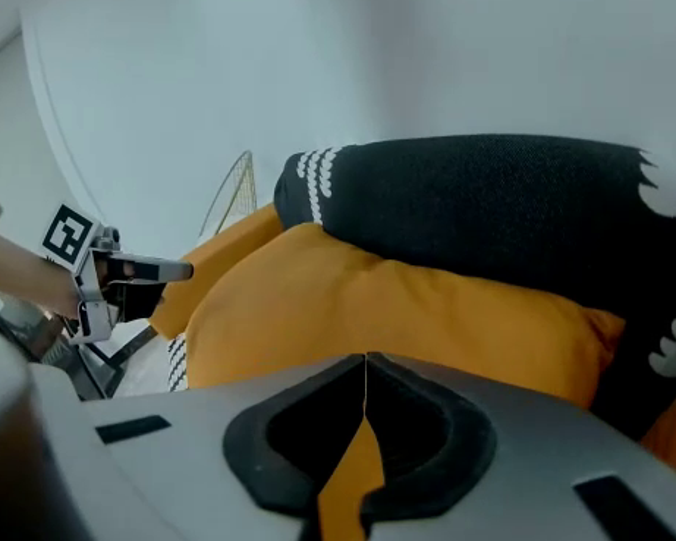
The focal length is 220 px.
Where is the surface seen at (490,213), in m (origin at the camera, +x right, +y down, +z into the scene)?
(0.146, -0.052, 0.178)

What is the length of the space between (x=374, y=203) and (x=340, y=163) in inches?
4.56

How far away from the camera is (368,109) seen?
29.4 cm

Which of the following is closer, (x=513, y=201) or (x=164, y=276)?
(x=513, y=201)

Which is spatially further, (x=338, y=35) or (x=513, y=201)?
(x=338, y=35)

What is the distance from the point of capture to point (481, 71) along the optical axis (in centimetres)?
14.0

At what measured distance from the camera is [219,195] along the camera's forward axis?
1.121m

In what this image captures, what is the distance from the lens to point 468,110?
17.9 cm

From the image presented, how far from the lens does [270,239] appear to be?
0.690 m

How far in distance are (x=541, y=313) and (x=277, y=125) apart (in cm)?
71.5

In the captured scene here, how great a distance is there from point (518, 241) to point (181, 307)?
0.809 m

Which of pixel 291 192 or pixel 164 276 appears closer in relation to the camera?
pixel 164 276

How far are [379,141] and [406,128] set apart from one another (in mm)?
67

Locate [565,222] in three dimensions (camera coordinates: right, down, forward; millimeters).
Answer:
(182, -34, 123)

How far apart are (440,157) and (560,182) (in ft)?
0.429

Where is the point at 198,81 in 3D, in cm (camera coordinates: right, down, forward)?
(-82.4, -101.0, 89.3)

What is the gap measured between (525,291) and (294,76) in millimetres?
575

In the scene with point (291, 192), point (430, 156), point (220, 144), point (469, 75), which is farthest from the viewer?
point (220, 144)

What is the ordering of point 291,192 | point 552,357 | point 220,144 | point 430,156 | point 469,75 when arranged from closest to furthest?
1. point 552,357
2. point 469,75
3. point 430,156
4. point 291,192
5. point 220,144

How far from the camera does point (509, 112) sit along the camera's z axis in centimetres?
14.6

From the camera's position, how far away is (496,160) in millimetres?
163

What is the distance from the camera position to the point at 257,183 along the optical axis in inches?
35.96

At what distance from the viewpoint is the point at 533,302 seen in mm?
144
